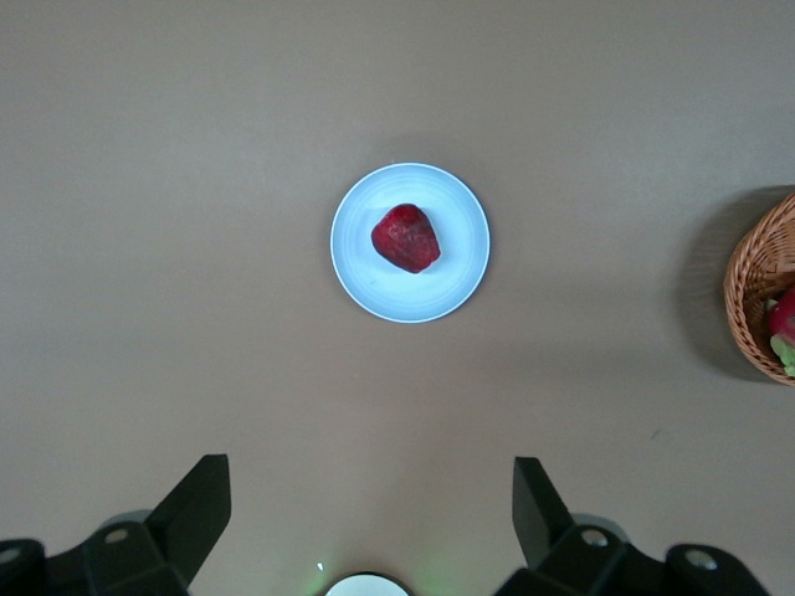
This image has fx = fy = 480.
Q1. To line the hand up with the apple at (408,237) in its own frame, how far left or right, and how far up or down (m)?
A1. 0.017 m right, 0.103 m up

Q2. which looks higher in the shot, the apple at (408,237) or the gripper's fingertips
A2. the apple at (408,237)

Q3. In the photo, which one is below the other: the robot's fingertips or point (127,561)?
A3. point (127,561)

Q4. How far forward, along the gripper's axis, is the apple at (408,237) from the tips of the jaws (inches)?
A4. 15.8 in

